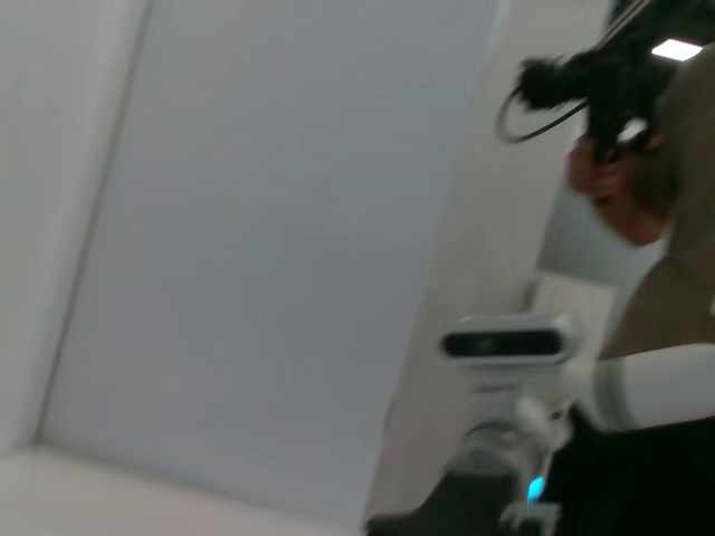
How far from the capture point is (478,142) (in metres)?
1.735

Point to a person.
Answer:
(659,280)

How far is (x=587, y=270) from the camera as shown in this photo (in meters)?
2.002

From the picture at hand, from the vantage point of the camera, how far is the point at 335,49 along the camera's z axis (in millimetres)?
773

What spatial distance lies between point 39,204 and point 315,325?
313 millimetres

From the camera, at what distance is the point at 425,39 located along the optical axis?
77.0 cm

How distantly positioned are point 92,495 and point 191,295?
0.234 meters

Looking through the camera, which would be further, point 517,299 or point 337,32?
point 517,299

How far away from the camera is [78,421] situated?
78.3 cm

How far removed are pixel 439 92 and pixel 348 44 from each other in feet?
0.383

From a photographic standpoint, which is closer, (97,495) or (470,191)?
(97,495)

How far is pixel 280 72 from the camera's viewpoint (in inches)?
30.50

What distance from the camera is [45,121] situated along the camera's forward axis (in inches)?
25.61

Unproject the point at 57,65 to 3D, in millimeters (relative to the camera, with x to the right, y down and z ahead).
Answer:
(-276, -195, 648)

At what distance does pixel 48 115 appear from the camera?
2.149 ft

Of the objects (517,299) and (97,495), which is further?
(517,299)

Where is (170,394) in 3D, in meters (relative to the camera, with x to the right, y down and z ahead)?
(-0.206, 0.142, 0.782)

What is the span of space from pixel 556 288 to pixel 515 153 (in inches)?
15.17
